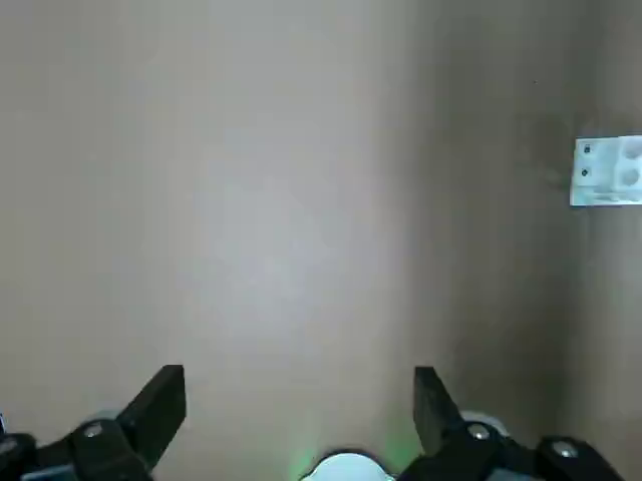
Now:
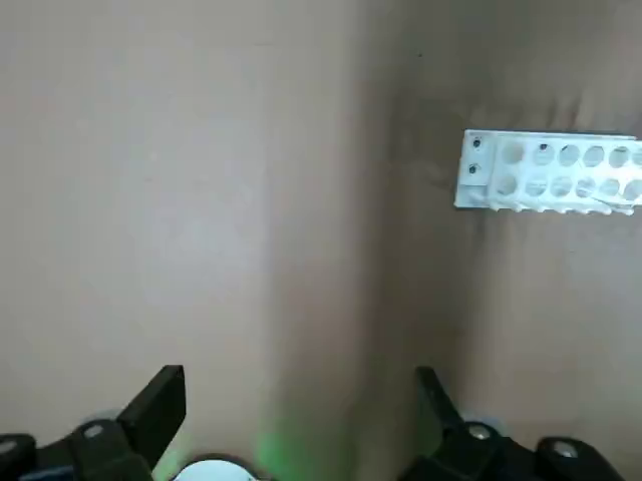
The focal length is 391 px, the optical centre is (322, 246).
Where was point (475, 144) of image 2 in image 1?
[586, 151]
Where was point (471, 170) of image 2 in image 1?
[584, 173]
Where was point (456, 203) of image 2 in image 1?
[571, 202]
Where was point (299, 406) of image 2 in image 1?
hidden
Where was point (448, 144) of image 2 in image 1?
[561, 152]
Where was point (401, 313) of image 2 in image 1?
[522, 305]
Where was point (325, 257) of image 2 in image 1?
[454, 255]
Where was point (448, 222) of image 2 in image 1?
[564, 220]
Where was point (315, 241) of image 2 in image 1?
[445, 241]
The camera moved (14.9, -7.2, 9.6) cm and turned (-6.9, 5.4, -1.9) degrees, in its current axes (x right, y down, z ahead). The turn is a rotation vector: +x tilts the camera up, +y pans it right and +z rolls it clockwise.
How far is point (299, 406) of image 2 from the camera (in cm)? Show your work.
In image 1: hidden, so can't triangulate
Estimated depth ≈ 63.8 cm
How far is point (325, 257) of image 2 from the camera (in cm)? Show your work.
In image 1: (454, 255)
Lens distortion: small
Without the rotation = (454, 255) rotated by (6.9, -5.4, 1.9) degrees = (415, 212)
Shift in x = 415 - 325 = 90 px
Pixels from centre = 415 - 322 = 93 px
Depth = (focal length × move right - pixels from centre × move ahead) / shift = (391 × 14.9 - 93 × 9.6) / 90 = (5825.9 - 892.8) / 90 = 4933.1 / 90 = 54.8 cm
